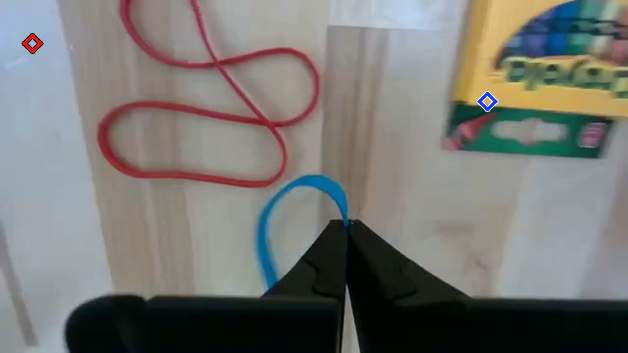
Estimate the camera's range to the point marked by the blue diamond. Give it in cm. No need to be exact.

The point marked by the blue diamond sits 11 cm from the camera.

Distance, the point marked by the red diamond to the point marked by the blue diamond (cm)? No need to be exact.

The straight-line distance between the point marked by the red diamond and the point marked by the blue diamond is 16 cm.

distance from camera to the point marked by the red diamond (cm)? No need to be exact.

The range from the camera to the point marked by the red diamond is 11 cm.

